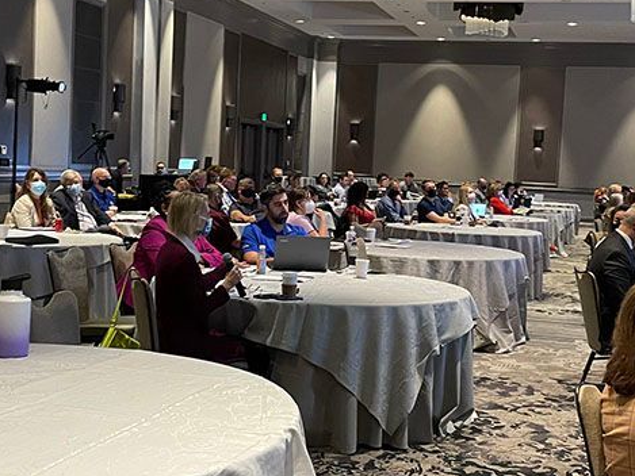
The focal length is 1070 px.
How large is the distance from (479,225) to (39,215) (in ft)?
18.8

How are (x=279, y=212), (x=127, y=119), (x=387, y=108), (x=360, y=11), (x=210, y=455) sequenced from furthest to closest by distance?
(x=387, y=108), (x=360, y=11), (x=127, y=119), (x=279, y=212), (x=210, y=455)

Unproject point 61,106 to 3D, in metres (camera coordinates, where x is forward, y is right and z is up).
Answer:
(14.22, -3.40, 1.75)

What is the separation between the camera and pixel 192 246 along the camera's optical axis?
5.13 meters

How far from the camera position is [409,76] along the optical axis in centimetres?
2657

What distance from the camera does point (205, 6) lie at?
19080 mm

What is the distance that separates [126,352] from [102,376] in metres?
0.46

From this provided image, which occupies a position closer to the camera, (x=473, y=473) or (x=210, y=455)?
(x=210, y=455)

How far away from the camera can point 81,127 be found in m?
14.8

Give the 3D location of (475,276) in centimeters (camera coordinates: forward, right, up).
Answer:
(869, 129, -31)

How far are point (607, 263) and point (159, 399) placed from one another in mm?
4367

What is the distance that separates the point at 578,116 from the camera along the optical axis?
2552 cm

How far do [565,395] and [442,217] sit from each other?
20.3ft

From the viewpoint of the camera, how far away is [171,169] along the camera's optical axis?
1796 cm

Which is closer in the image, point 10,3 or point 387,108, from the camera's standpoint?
point 10,3

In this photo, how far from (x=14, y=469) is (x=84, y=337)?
13.9 feet

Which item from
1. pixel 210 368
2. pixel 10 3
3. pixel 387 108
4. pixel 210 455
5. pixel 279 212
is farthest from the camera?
pixel 387 108

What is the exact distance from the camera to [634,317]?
123 inches

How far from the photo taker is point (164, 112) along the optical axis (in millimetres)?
17244

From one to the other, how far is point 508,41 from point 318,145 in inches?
207

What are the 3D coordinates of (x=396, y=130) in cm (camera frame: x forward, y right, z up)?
(2675, 196, 269)

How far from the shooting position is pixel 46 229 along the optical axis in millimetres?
9521

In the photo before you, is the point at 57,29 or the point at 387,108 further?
the point at 387,108
